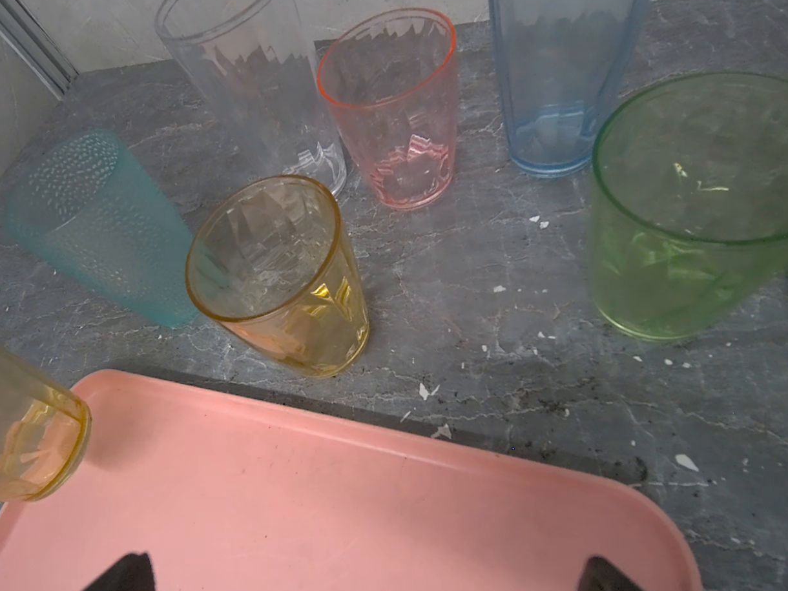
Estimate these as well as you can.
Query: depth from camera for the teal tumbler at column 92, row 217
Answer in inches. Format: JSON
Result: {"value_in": 9.2}
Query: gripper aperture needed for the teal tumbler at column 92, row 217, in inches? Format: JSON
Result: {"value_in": 2.7}
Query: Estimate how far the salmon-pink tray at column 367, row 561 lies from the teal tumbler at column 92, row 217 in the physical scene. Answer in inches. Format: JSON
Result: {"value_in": 8.7}
